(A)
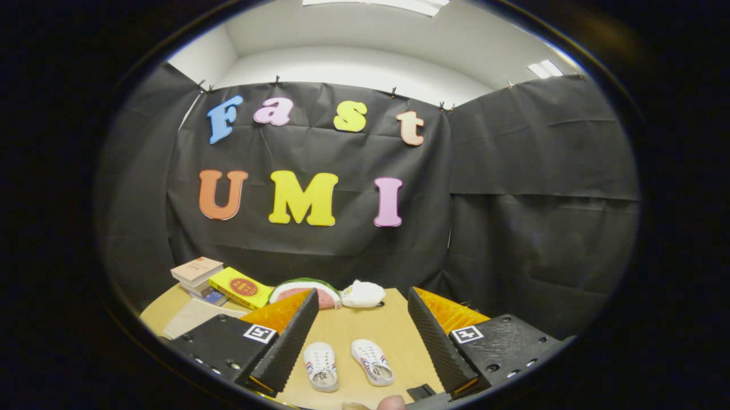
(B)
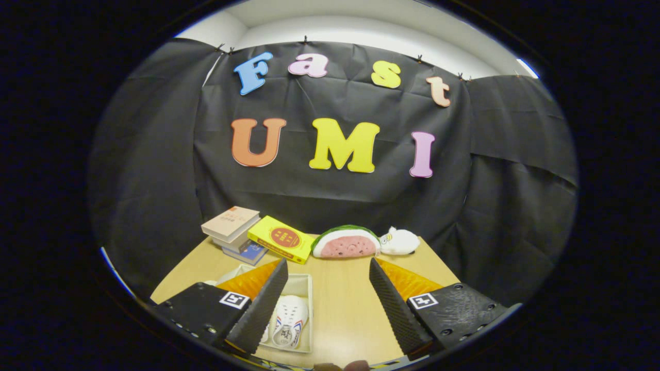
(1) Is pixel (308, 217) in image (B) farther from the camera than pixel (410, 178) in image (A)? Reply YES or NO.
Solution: NO
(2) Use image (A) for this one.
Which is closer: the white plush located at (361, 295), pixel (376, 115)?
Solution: white plush located at (361, 295)
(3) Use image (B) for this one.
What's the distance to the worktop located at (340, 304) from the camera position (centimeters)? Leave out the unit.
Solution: 34.2
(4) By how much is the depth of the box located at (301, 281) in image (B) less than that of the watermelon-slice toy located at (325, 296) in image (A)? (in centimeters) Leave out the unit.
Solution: 27.1
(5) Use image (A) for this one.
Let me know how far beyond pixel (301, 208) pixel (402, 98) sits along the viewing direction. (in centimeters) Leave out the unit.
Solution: 21.4
